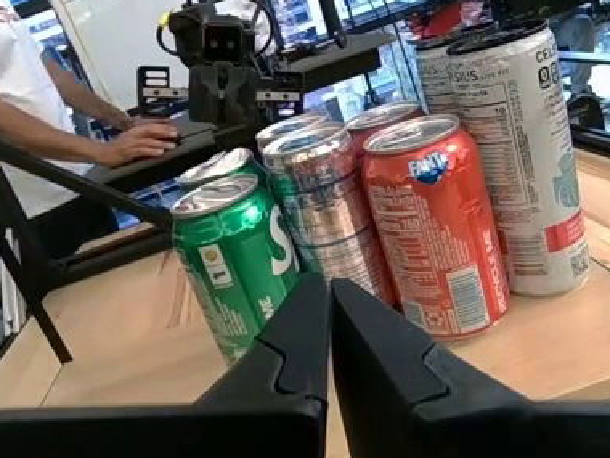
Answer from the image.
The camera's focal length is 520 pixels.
(1) I need to know: is the spot at pixel 602,217 over 1000 mm from the camera?
Solution: No.
(2) What's nearer the camera in this picture, the spot at pixel 520,214 or the spot at pixel 326,57? Reply in plain English.
Solution: The spot at pixel 520,214, I think.
(3) Along the camera's viewing axis, how much farther is the spot at pixel 42,18 than the spot at pixel 496,53 in mm? No need to be exact. Reply in plain English.
Solution: Around 2945 mm deeper.
(4) Estimate depth: the spot at pixel 408,5. Use mm. No need to be exact. Reply in plain English.
Solution: Its depth is about 3078 mm.
(5) At what distance from the camera does the spot at pixel 113,182 appear in mm? No need to be exact. Reply in plain English.
Solution: Roughly 1137 mm.
